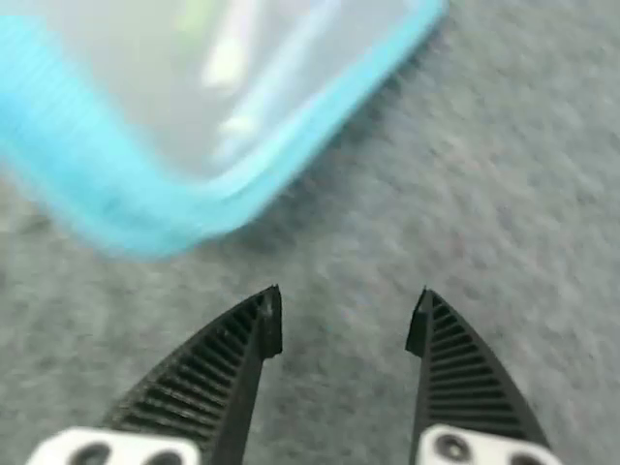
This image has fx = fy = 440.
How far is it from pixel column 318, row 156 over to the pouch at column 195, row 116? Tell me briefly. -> Close to 5.3cm.
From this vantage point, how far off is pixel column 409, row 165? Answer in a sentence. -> Pixel column 409, row 165 sits about 19.7cm away.
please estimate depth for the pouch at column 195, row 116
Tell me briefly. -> 18.0cm or so.
